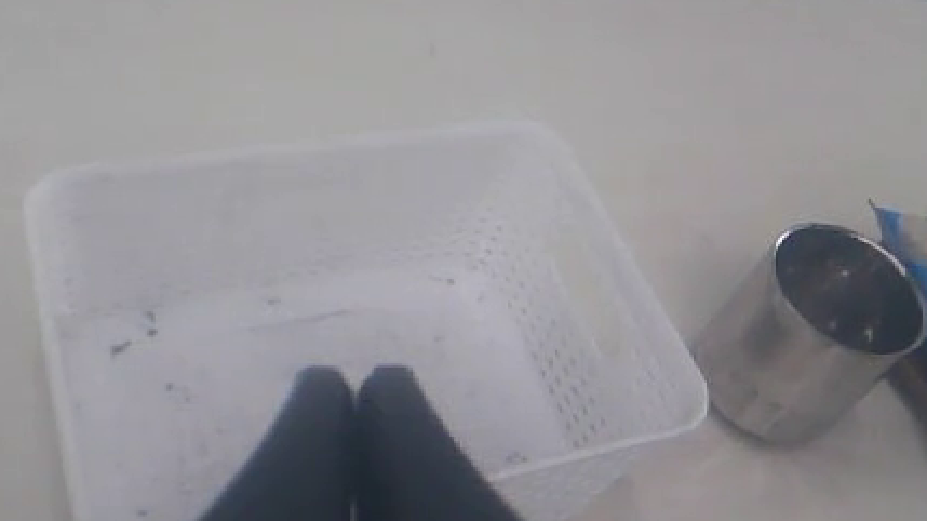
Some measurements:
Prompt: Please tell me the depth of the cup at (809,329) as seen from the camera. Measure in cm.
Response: 42.9 centimeters

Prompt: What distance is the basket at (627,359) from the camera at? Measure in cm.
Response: 42.4 centimeters

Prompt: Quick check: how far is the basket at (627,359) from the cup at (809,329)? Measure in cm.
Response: 7.4 centimeters

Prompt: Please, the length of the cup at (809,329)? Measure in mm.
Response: 101 millimeters

